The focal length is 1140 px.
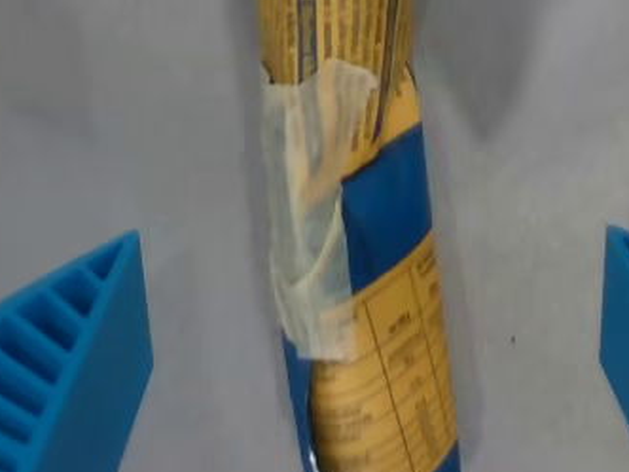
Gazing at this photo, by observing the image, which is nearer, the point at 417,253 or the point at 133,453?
the point at 417,253

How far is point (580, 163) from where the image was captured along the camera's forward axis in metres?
0.24

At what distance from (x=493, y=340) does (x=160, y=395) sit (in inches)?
3.11

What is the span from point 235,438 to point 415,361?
59 millimetres

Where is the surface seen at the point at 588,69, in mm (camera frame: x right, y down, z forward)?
(57, -35, 237)

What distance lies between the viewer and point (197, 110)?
0.799ft

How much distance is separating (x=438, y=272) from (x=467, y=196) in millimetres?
19

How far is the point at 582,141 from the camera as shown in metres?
0.24

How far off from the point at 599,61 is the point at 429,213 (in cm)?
4.7

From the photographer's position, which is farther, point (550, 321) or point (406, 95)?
point (550, 321)

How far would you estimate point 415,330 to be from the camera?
0.771ft

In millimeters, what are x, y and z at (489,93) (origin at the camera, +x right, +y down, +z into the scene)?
(37, -30, 240)

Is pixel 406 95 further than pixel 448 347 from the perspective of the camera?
No

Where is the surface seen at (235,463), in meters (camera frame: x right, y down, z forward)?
(-0.019, 0.055, 0.276)

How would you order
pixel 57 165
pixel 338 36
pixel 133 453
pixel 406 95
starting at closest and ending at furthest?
pixel 338 36 < pixel 406 95 < pixel 57 165 < pixel 133 453

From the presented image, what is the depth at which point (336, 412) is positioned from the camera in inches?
9.01

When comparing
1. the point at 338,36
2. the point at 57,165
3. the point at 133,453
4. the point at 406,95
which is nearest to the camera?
the point at 338,36

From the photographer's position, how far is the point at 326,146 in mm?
211

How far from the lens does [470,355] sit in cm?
26.3

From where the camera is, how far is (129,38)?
23.8cm

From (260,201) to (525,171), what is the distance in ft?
0.19

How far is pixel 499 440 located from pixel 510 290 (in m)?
0.04

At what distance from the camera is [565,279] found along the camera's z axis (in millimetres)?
255
